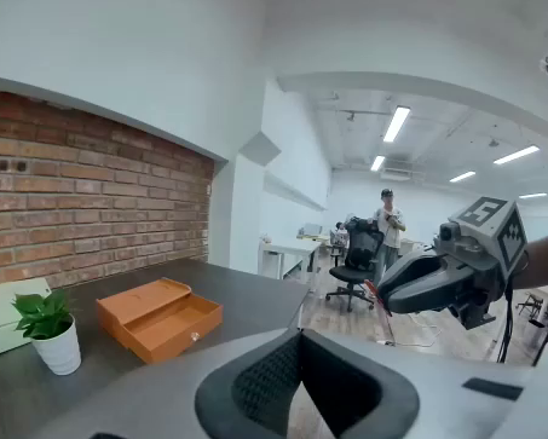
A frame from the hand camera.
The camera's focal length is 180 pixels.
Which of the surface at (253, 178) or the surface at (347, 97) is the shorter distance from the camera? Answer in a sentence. Between the surface at (347, 97) and the surface at (253, 178), the nearer to the camera turns out to be the surface at (253, 178).
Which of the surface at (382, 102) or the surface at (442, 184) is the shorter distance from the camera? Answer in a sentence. Between the surface at (442, 184) and the surface at (382, 102), the nearer to the camera turns out to be the surface at (382, 102).
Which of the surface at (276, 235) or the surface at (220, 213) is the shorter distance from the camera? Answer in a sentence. Between the surface at (220, 213) and the surface at (276, 235), the nearer to the camera turns out to be the surface at (220, 213).
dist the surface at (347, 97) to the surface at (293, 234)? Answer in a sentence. Going straight from the surface at (347, 97) to the surface at (293, 234) covers 8.6 feet.
